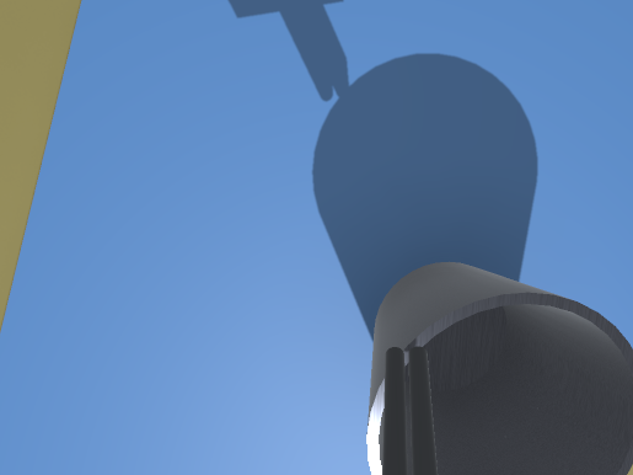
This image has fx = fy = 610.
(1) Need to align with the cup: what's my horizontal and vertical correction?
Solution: Right by 1.6 inches, down by 2.1 inches
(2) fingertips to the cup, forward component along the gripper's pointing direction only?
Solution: Roughly 2.4 inches
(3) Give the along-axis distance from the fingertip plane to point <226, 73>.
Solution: Roughly 3.5 inches
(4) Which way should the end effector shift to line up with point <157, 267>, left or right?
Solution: Left
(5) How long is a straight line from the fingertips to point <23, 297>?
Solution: Roughly 5.7 inches
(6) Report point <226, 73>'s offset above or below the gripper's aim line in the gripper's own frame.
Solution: Up by 2.1 inches
